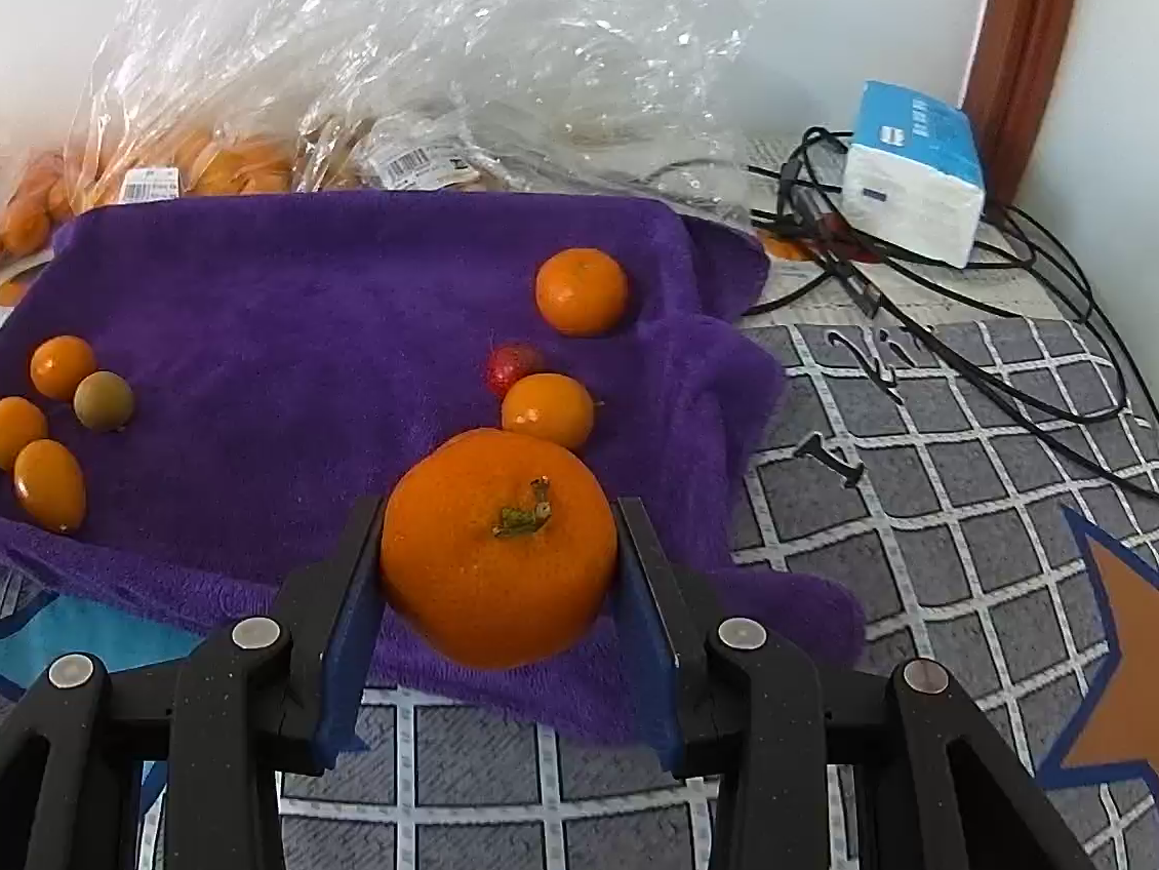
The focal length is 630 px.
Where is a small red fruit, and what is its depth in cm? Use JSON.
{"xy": [514, 365], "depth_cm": 24.0}
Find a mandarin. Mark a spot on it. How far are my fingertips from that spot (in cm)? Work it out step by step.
Where the fingertips would meet: pixel (503, 527), depth ~ 12.9 cm
Mandarin: pixel (581, 291), depth ~ 25.9 cm
Forward = object depth - fingertip depth = 25.9 - 12.9 = 13.0 cm
Right of the fingertips ~ 3.3 cm
Down from the fingertips ~ -6.2 cm
Distance = sqrt(forward**2 + right**2 + down**2) = sqrt(13.0**2 + 3.3**2 + (-6.2)**2) = 14.8 cm
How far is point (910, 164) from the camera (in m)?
0.287
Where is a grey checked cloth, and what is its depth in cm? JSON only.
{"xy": [948, 435], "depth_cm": 22.7}
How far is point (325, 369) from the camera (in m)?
0.265
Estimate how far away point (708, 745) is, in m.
0.062
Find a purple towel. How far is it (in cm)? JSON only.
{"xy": [321, 312], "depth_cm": 29.0}
